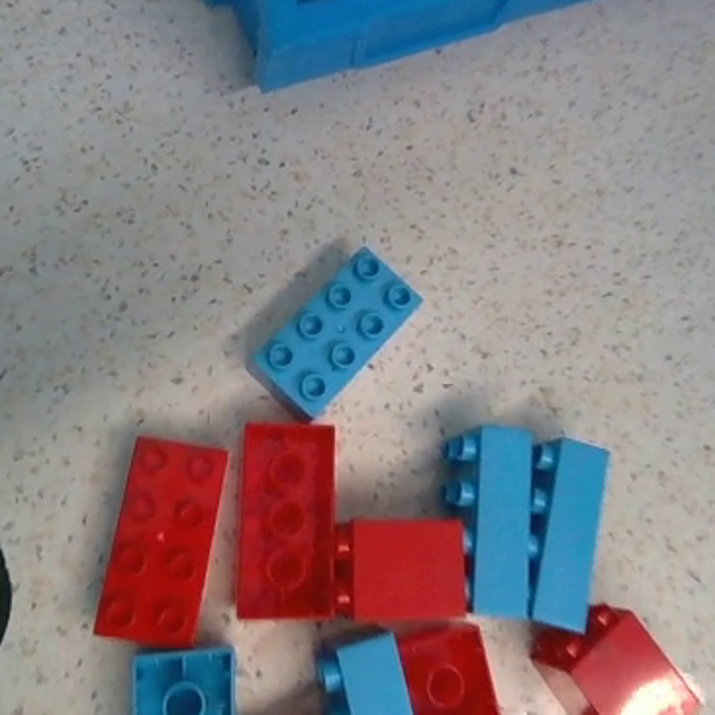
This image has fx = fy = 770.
Poking the red lego @ x=165, y=531 so it drifts away from the light blue brick @ x=486, y=488: right or left side, as the camera sees it? Answer: right
To move the view from the red lego @ x=165, y=531 over to the light blue brick @ x=486, y=488, should the frame pan right or left? Answer: right
